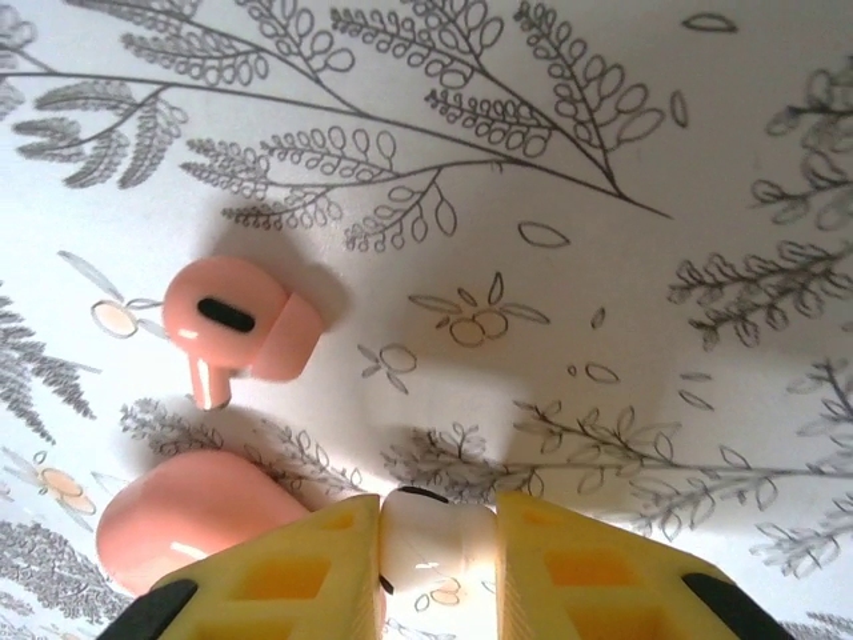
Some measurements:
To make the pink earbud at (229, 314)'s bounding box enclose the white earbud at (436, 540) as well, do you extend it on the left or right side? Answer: Right.
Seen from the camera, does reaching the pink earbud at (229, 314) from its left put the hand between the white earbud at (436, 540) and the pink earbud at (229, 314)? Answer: No.
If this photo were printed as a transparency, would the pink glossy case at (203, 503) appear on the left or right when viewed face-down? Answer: Right.
